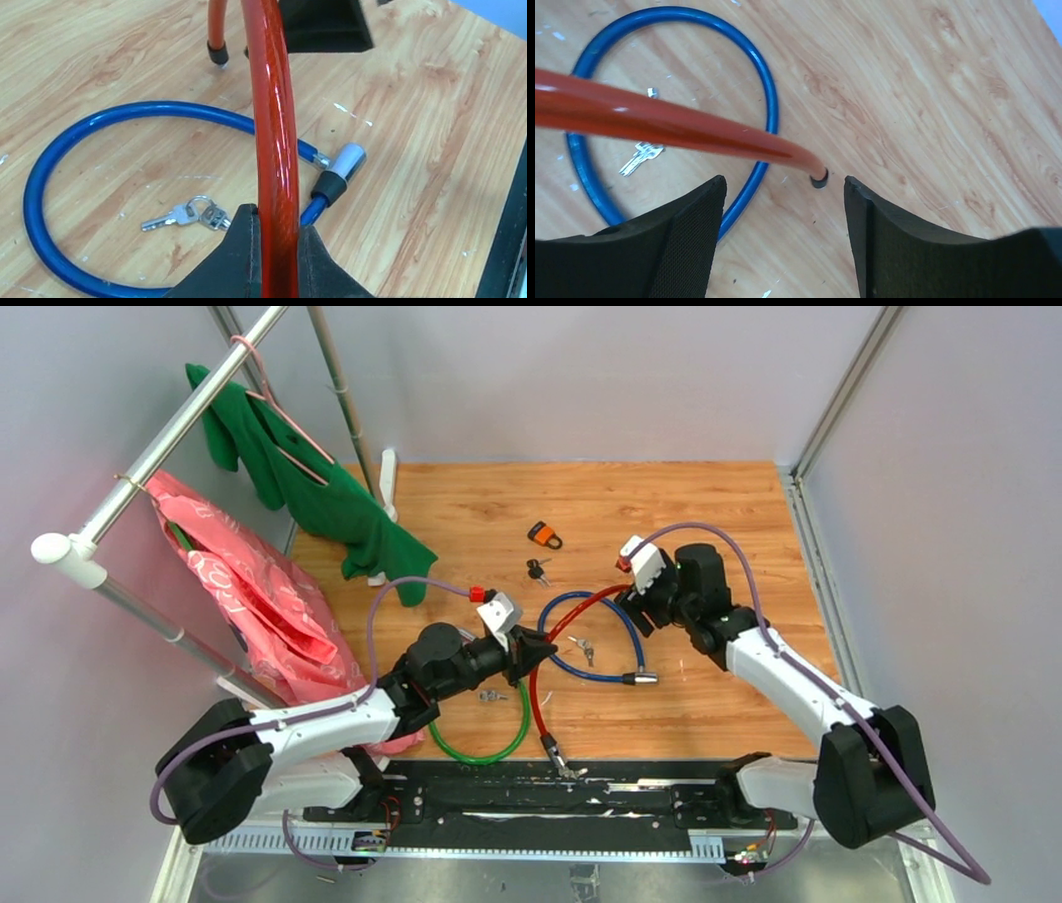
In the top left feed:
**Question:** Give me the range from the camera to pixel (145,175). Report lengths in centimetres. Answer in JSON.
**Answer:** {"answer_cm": 34.3}

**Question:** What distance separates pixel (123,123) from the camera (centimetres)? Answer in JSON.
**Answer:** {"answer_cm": 36.9}

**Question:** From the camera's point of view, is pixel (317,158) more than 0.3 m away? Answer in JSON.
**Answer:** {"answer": true}

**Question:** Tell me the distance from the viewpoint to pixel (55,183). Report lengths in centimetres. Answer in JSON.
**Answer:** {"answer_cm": 32.6}

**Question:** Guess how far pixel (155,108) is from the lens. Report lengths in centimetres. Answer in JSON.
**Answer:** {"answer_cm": 37.5}

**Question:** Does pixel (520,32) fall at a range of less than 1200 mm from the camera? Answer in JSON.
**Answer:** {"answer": true}

